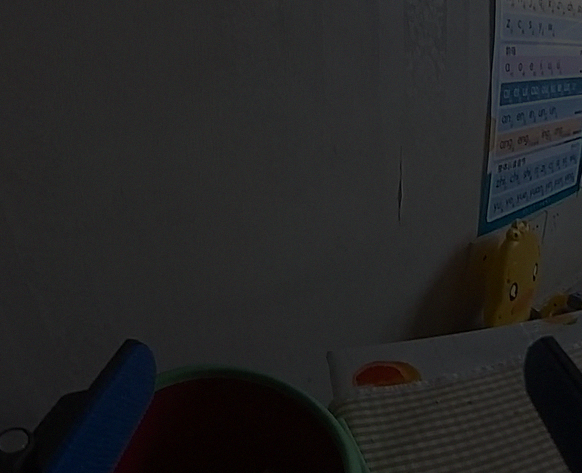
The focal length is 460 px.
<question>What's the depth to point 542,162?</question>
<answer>81.7 cm</answer>
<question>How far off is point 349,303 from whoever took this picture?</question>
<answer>69.5 cm</answer>
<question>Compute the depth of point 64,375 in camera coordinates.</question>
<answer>51.3 cm</answer>
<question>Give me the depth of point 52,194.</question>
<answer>43.2 cm</answer>
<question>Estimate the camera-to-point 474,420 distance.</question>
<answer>37.7 cm</answer>
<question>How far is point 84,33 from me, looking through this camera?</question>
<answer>38.3 cm</answer>
